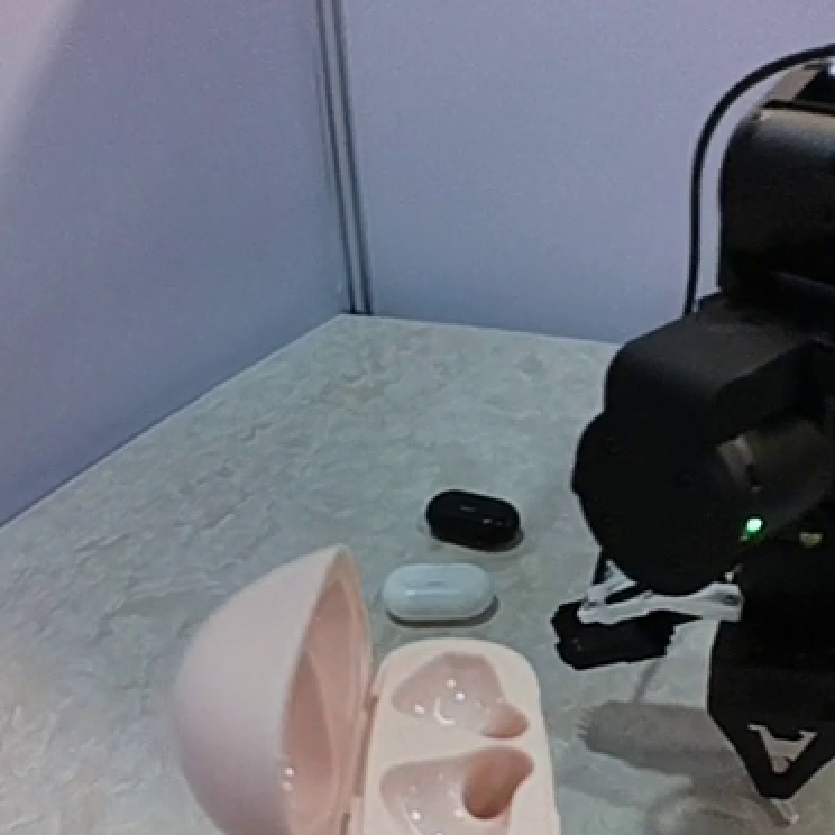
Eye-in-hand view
the black closed case at [476, 517] width across: 3.9 cm
the black closed case at [476, 517] tip-to-tip length: 6.7 cm
more distant of the pink charging case at [447, 829] / the white closed case at [438, 593]: the white closed case
